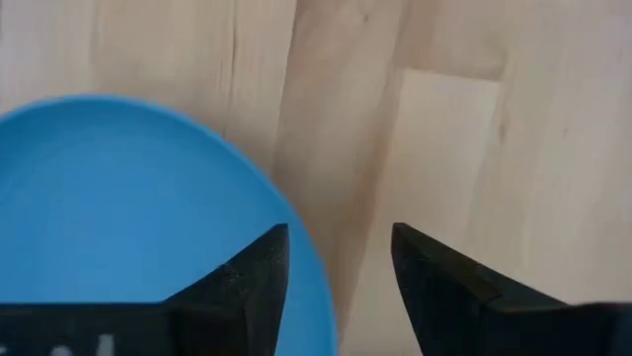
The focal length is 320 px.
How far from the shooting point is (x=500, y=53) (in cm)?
12.6

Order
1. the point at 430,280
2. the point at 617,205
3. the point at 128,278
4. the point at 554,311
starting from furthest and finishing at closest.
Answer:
the point at 128,278, the point at 617,205, the point at 430,280, the point at 554,311

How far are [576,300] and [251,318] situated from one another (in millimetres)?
145

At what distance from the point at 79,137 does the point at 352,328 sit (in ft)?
0.484

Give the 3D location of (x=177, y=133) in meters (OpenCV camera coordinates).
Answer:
(-0.054, -0.018, 0.129)

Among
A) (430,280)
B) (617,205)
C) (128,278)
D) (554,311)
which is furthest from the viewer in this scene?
(128,278)

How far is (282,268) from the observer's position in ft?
0.301

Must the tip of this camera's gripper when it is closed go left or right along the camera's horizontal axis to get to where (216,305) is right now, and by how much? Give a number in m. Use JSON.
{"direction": "left", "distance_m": 0.028}

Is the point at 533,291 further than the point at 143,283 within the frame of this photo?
No

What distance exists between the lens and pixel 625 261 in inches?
5.11

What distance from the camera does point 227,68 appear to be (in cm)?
14.2

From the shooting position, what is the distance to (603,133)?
0.410ft

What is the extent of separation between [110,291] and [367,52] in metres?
0.161

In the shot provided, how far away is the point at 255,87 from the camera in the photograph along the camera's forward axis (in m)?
0.142

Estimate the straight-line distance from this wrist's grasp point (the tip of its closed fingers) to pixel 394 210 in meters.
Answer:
0.040

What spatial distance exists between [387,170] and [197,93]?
0.092 meters

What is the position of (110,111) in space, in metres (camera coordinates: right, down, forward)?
(-0.081, -0.027, 0.128)

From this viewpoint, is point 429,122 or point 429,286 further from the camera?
point 429,122

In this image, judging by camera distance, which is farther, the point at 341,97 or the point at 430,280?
the point at 341,97

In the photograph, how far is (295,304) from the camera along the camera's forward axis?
0.136m

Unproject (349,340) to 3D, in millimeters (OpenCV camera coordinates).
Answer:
(18, 76, 151)

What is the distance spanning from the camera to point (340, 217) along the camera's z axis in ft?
0.471

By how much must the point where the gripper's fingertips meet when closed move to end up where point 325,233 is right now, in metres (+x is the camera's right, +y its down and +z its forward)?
(-0.005, 0.006, 0.036)

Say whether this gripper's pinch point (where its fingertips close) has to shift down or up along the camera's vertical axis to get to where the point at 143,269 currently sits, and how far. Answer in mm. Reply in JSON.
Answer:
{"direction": "down", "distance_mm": 23}

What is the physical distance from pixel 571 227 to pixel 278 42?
0.145m

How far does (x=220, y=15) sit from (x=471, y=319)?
0.145m

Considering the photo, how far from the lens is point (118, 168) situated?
0.138 m
